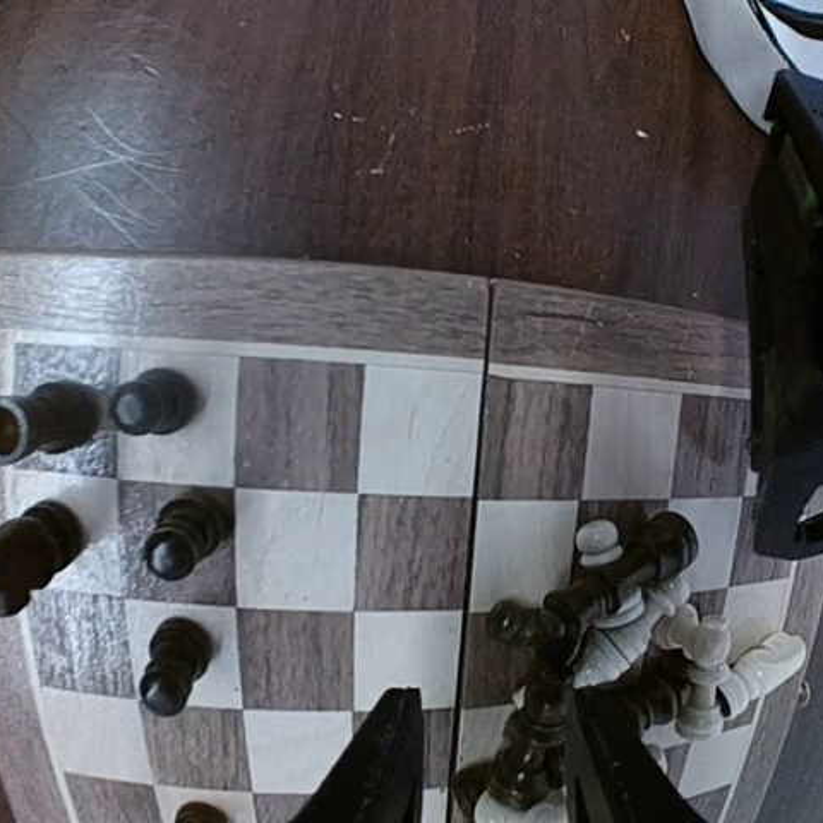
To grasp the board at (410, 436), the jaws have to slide left.
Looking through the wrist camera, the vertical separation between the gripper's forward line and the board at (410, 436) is 0.025 metres up.
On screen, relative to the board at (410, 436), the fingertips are lower.
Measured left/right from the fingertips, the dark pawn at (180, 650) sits 0.073 metres to the left.
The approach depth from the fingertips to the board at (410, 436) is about 0.061 metres.
